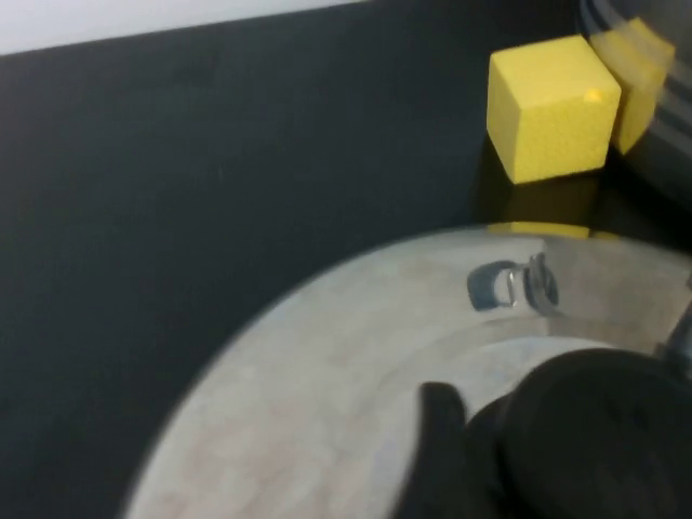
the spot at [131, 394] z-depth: 8 inches
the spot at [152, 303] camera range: 9 inches
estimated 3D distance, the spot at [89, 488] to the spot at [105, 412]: 1 inch
